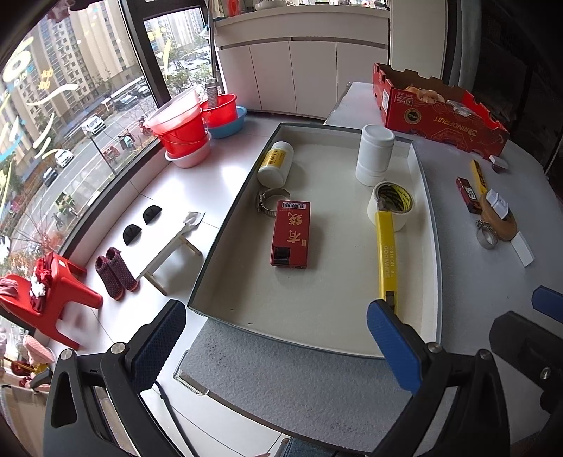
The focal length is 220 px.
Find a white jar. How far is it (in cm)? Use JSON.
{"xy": [276, 164], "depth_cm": 23.8}
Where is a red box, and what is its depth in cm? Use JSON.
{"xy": [290, 243], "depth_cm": 20.1}
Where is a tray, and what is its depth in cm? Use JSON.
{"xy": [315, 307], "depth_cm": 18.1}
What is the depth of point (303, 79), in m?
1.056
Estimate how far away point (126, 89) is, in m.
0.855
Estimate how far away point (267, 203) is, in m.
0.249
